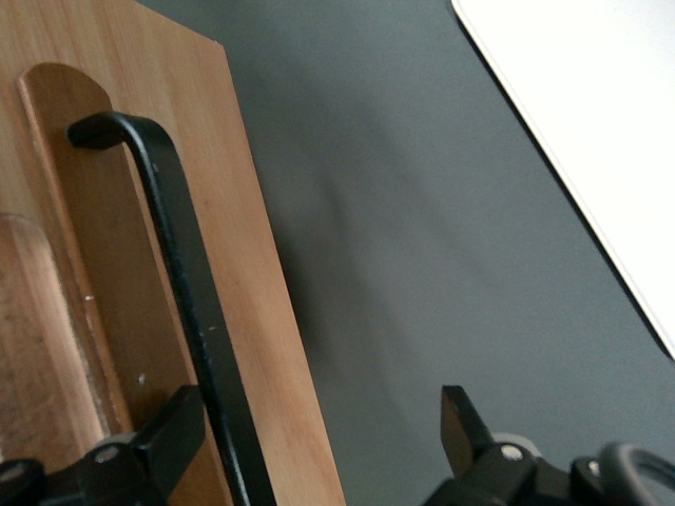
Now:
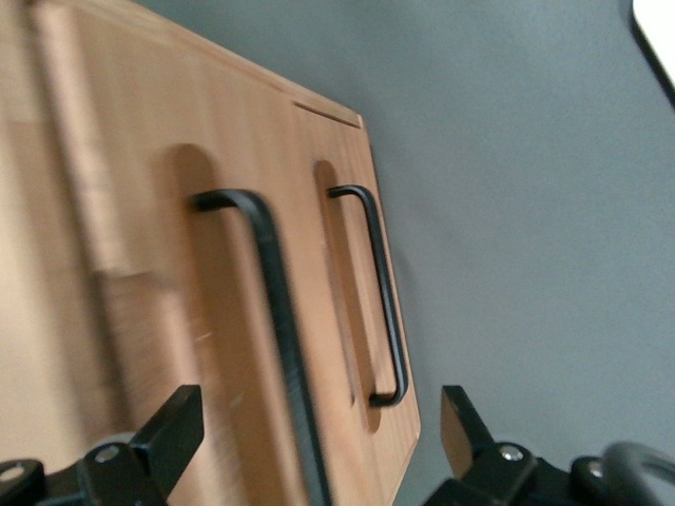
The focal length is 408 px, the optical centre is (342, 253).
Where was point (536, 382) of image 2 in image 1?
[415, 370]
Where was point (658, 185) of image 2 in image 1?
[500, 169]
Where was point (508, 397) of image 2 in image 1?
[392, 387]
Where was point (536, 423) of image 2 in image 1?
[419, 410]
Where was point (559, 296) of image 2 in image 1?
[426, 284]
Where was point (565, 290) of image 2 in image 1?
[431, 278]
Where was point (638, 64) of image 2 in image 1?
[469, 54]
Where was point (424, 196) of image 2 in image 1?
[297, 194]
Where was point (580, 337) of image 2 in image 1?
[449, 323]
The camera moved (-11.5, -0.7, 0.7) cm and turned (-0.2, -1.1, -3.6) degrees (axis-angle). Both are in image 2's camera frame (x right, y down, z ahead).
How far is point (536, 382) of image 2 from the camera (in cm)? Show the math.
In image 1: (415, 370)
Lens distortion: small
Corrected for the turn = (415, 370) rotated by (0.2, 1.1, 3.6) degrees = (416, 373)
Parallax in x = 416 − 536 = -120 px
Pixels from centre = 416 − 342 = 74 px
Depth = (focal length × move right − pixels from centre × move ahead) / parallax = (408 × (-11.5) − 74 × 0.7) / (-120) = (-4692 − 51.8) / (-120) = -4743.8 / (-120) = 39.5 cm
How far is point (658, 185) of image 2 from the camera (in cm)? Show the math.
In image 1: (500, 169)
Lens distortion: small
Corrected for the turn = (500, 169) rotated by (0.2, 1.1, 3.6) degrees = (514, 177)
Parallax in x = 514 − 658 = -144 px
Pixels from centre = 514 − 342 = 172 px
Depth = (focal length × move right − pixels from centre × move ahead) / parallax = (408 × (-11.5) − 172 × 0.7) / (-144) = (-4692 − 120.4) / (-144) = -4812.4 / (-144) = 33.4 cm
